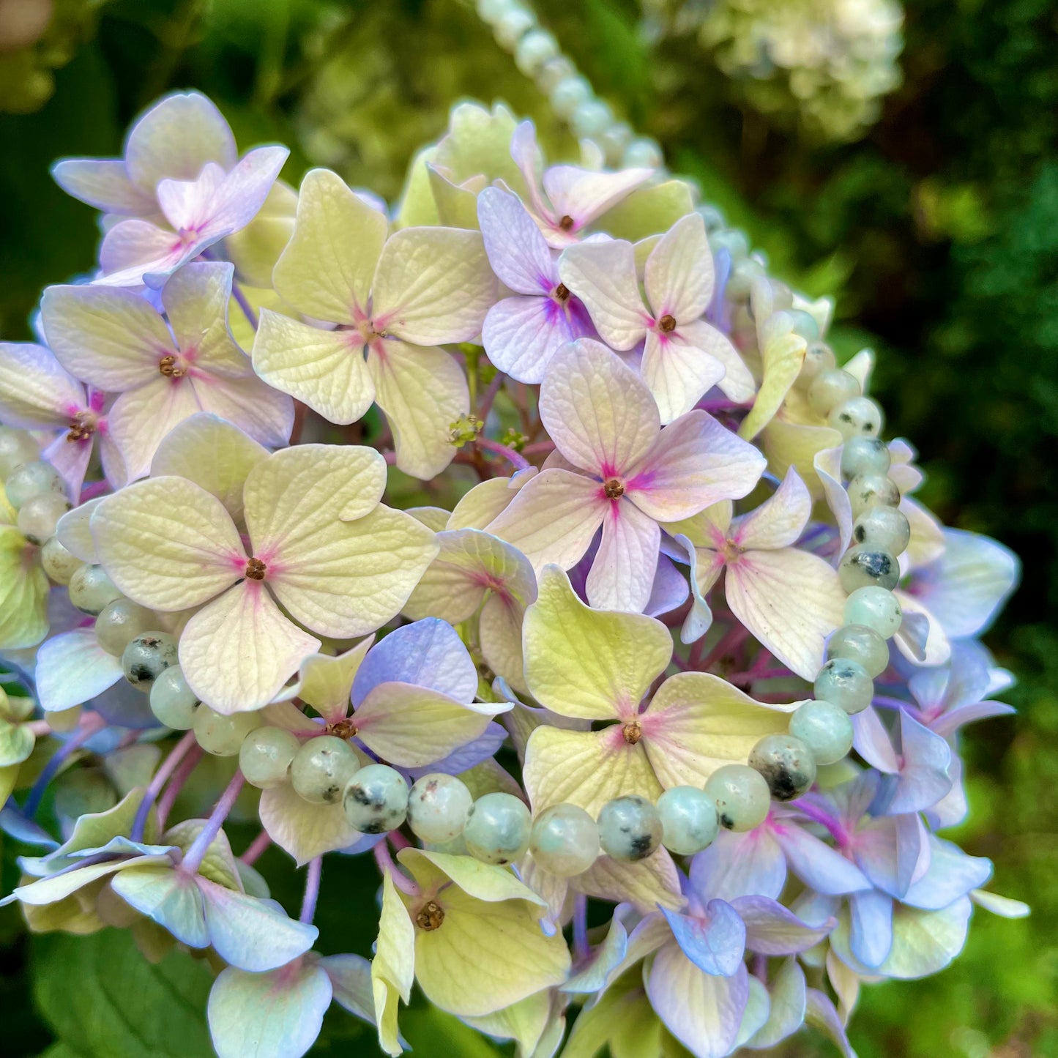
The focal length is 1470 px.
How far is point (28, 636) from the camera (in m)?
0.181
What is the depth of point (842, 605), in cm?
18.0
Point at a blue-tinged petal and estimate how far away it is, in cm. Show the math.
Pixel: (419, 661)
Opposite edges: (361, 665), (472, 660)
Size in pixels = sqrt((472 - 361)^2 + (665 - 660)^2) = 111 px
Real size ≈ 1.2 cm
Depth = focal length * real size / size in pixels = 1470 * 1.2 / 111 = 15.9 cm
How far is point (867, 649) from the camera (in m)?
0.171
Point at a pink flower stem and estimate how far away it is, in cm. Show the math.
Pixel: (211, 825)
Opposite edges: (184, 873), (241, 772)
Size in pixels = sqrt((241 - 184)^2 + (873 - 772)^2) = 116 px
Real size ≈ 1.3 cm
Depth = focal length * real size / size in pixels = 1470 * 1.3 / 116 = 16.5 cm
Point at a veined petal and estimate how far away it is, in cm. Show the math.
Pixel: (354, 570)
Opposite edges: (280, 600), (434, 537)
Size in pixels = sqrt((434 - 280)^2 + (600 - 537)^2) = 166 px
Real size ≈ 1.9 cm
Depth = focal length * real size / size in pixels = 1470 * 1.9 / 166 = 16.8 cm
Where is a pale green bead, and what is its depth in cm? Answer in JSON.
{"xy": [564, 840], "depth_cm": 15.9}
